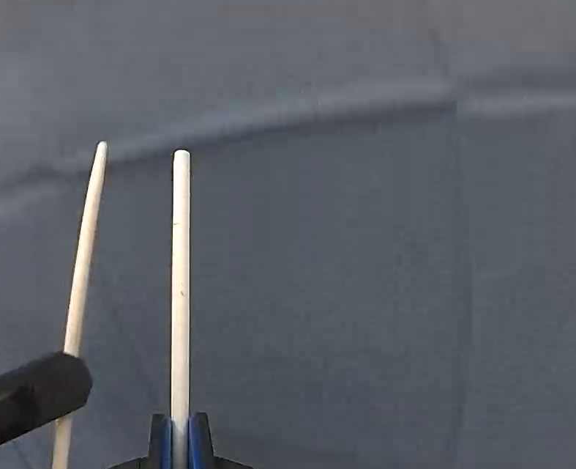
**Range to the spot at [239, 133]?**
around 0.209 m

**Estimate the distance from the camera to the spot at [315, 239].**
around 0.221 m

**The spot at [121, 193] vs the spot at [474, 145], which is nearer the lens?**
the spot at [474, 145]

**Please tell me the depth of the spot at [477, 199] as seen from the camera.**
around 0.199 m

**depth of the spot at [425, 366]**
around 0.236 m

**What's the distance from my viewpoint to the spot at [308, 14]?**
around 0.184 m

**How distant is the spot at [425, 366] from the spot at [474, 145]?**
around 0.120 m

